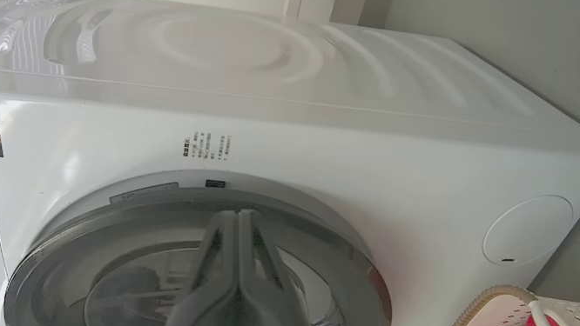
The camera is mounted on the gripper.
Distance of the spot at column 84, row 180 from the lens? It's roughly 42.5 cm from the lens.
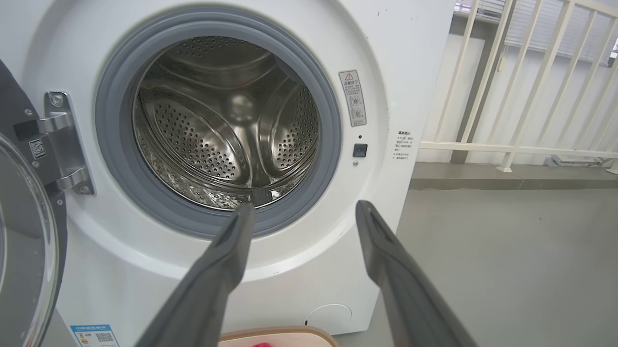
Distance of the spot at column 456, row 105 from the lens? It's roughly 155.0 cm from the lens.
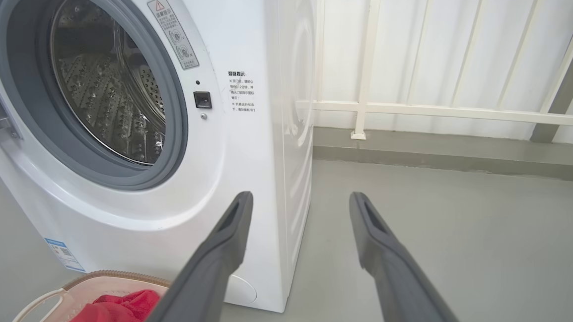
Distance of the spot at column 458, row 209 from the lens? It's roughly 82.3 cm from the lens.
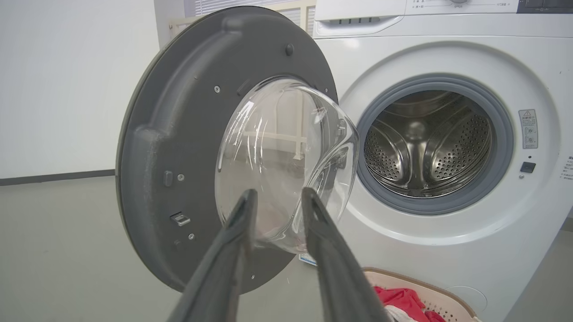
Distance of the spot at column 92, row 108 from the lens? It's roughly 139.2 cm from the lens.
